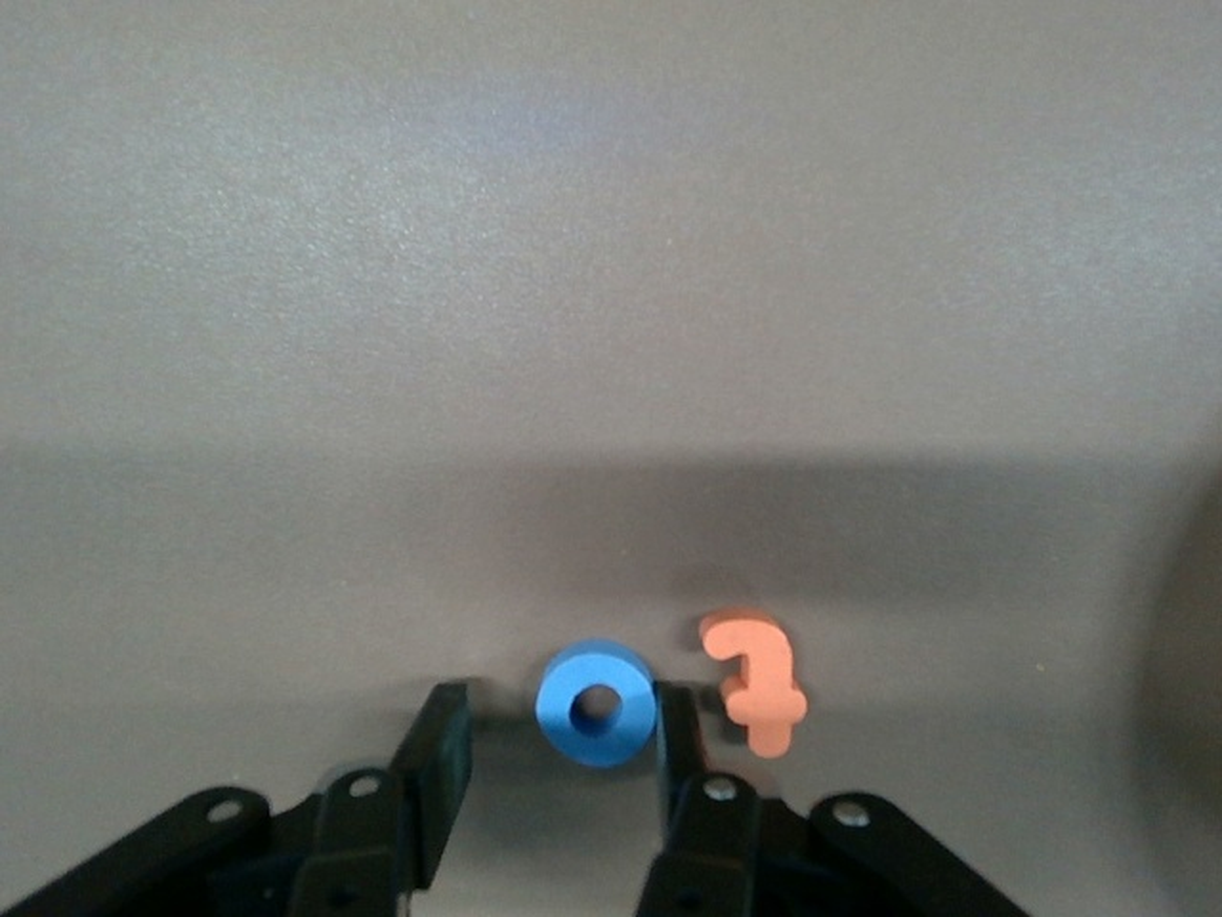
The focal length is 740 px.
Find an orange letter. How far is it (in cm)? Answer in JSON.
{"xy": [766, 702], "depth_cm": 15.2}
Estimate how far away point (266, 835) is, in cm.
10.9
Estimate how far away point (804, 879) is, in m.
0.104
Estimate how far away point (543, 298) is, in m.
0.151
